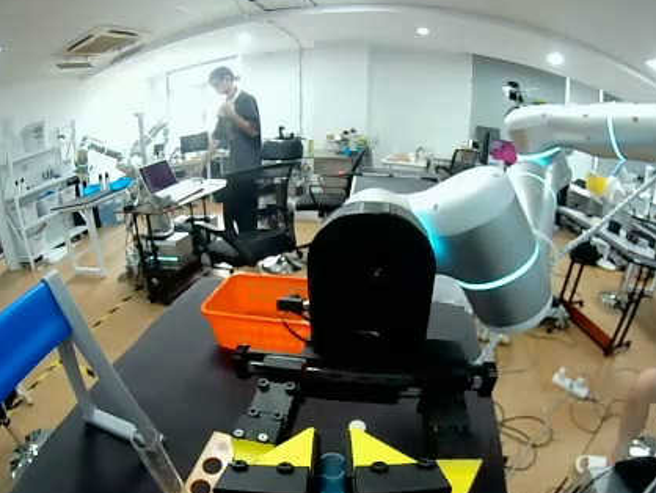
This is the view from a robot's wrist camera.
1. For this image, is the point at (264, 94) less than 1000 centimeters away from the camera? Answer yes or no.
Yes
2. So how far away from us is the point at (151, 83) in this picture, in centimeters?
495.8 centimeters
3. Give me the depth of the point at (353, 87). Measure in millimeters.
4680 millimeters
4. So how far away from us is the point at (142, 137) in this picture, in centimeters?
267.3 centimeters
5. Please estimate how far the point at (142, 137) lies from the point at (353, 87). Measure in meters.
3.202 meters
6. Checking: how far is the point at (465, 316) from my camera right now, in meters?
0.698 meters
